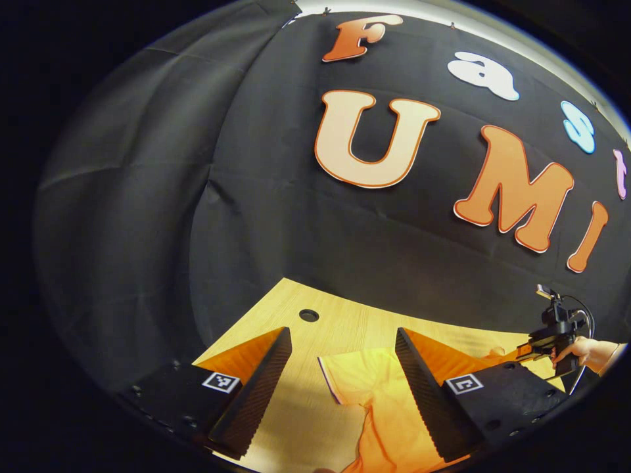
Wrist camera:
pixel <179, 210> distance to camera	19.8 inches
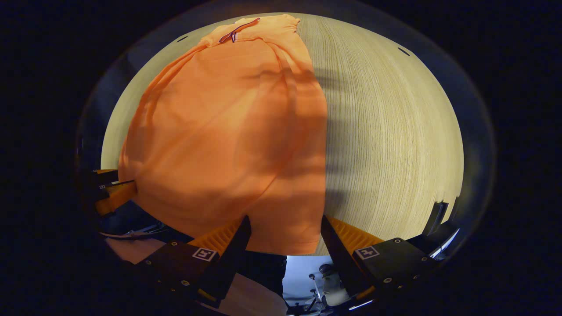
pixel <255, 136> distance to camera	5.1 inches
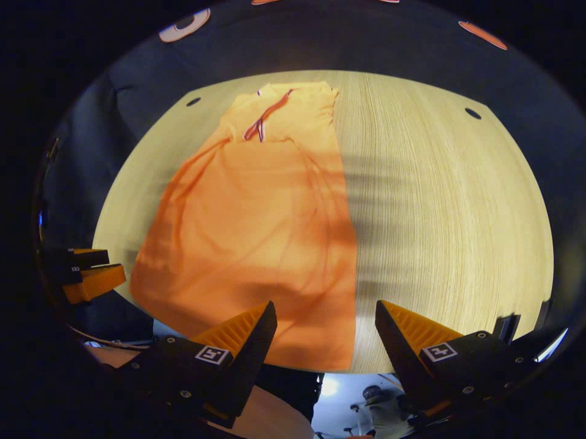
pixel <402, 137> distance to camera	10.1 inches
